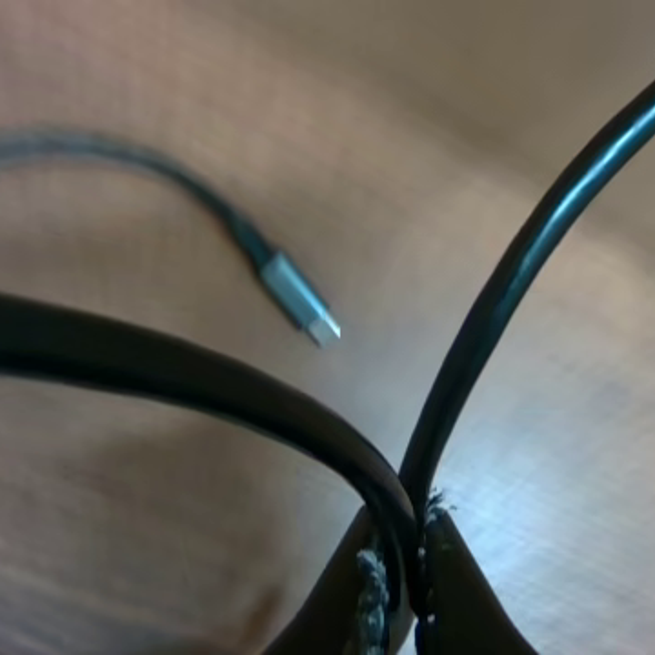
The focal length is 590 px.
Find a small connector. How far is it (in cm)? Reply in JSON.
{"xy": [306, 308], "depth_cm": 18.0}
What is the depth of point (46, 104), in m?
0.177
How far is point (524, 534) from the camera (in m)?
0.182
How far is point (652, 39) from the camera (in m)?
0.234
